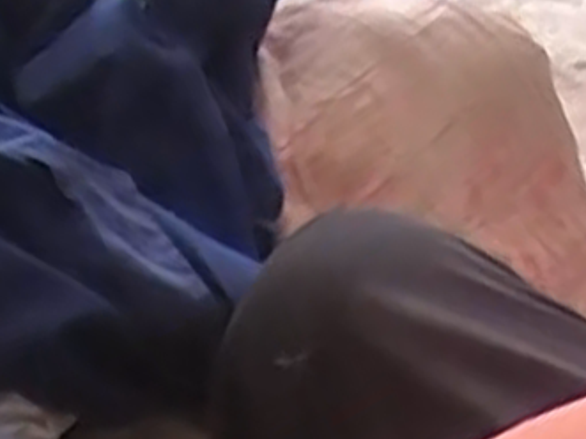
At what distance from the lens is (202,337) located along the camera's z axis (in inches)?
29.63

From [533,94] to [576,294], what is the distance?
153mm

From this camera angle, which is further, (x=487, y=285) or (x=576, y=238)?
(x=576, y=238)

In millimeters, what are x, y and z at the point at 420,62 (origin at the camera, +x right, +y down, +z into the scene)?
(92, -115, 984)

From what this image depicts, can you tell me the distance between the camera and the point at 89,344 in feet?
2.327

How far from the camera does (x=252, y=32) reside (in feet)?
3.161

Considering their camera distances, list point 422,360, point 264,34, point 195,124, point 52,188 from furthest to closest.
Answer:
point 264,34
point 195,124
point 52,188
point 422,360

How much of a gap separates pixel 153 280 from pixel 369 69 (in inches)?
11.94

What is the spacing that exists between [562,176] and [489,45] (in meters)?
0.114

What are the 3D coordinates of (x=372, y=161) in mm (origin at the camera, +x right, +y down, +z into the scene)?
(55, -41, 939)

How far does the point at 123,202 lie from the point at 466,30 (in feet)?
1.195

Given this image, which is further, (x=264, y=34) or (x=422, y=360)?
(x=264, y=34)

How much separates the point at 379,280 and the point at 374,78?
1.548ft

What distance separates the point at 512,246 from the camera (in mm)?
997

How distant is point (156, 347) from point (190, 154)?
0.178 meters

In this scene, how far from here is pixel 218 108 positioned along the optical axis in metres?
0.908

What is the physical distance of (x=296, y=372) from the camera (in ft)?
1.685

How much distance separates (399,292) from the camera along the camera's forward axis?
506 mm

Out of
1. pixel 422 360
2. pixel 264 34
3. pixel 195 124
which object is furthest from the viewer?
pixel 264 34

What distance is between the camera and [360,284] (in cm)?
51.2

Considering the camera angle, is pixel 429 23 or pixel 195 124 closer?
pixel 195 124

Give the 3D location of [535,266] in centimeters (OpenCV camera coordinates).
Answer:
(17.7, 3.4, 100.6)

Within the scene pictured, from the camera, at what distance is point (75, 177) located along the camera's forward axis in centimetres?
73.7
